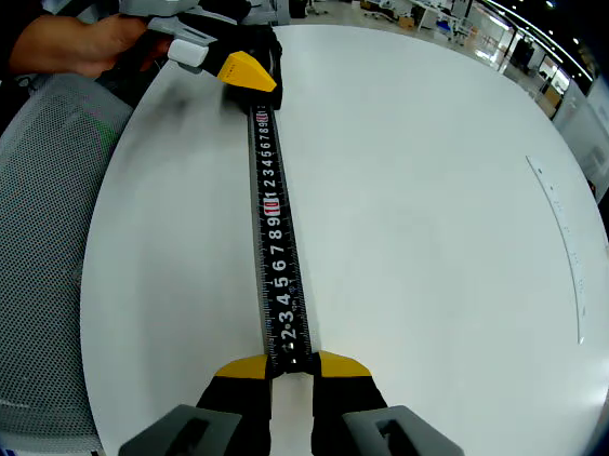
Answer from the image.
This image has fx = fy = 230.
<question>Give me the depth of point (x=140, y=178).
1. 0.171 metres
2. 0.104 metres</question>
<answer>1</answer>
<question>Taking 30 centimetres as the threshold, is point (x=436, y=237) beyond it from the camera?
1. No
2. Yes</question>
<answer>1</answer>
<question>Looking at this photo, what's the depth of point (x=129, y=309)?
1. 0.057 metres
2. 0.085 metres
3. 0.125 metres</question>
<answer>3</answer>
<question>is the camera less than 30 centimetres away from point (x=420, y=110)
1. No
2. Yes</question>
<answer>2</answer>
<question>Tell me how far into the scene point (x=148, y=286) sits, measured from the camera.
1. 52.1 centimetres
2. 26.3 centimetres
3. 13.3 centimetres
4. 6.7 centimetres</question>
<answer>3</answer>
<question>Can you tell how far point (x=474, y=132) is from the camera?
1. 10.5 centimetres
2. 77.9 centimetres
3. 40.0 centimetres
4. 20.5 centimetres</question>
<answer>4</answer>
